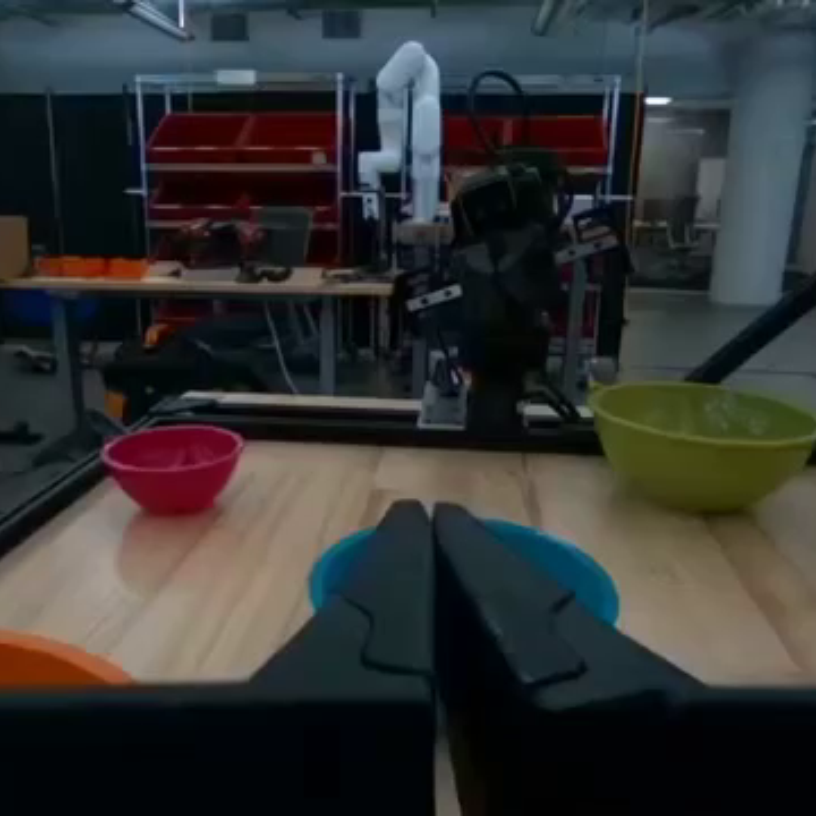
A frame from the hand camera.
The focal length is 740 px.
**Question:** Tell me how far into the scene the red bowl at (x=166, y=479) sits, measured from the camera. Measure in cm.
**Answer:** 57.0 centimeters.

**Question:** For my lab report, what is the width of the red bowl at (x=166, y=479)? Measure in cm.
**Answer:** 9.6 centimeters.

